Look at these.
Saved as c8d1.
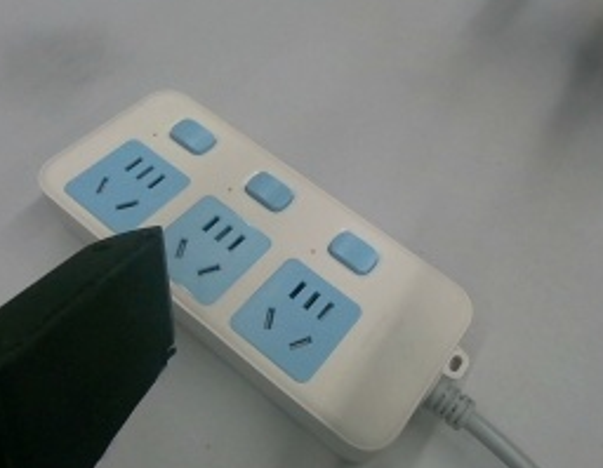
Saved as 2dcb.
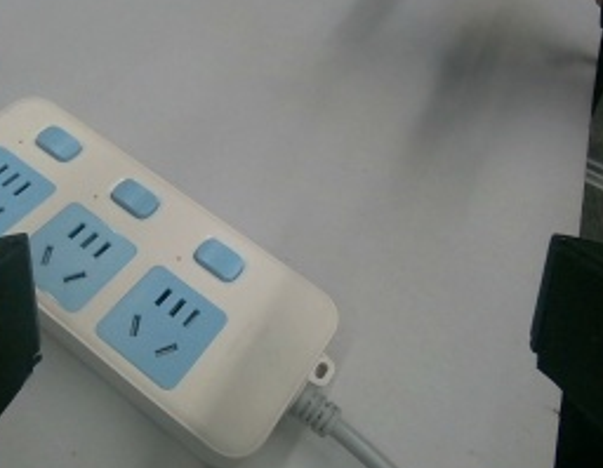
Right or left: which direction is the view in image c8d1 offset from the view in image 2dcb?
Left.
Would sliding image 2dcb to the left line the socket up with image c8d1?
No.
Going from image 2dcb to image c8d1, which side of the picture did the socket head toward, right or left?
Right.
